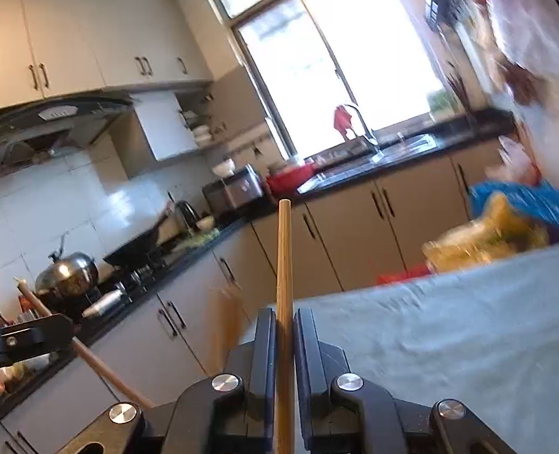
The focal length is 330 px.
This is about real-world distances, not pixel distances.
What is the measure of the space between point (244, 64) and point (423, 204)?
1.51 metres

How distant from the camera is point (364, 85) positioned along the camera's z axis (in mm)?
1900

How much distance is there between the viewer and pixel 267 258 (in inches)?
73.84

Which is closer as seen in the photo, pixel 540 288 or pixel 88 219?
pixel 540 288

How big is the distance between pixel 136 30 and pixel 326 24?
1200 mm

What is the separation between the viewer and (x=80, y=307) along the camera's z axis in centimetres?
109.4

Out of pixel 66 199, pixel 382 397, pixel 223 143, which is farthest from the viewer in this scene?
pixel 223 143

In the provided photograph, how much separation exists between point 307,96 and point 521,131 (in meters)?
1.44

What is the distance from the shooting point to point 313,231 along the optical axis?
5.548ft

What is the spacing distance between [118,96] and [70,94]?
1.138 ft

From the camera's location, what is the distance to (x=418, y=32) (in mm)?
1557

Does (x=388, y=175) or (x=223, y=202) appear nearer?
(x=388, y=175)

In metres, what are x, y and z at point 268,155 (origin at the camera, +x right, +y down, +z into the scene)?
(-0.074, -0.495, 2.244)

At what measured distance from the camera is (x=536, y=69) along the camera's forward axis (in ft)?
1.43

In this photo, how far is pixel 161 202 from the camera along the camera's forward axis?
6.645ft

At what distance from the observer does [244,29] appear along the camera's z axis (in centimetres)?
209.9

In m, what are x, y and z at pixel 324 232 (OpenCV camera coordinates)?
(0.227, 0.029, 1.671)

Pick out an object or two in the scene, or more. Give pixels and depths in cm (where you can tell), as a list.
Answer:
- pale wooden stick (284, 269)
- cabinets (339, 237): 164.2 cm
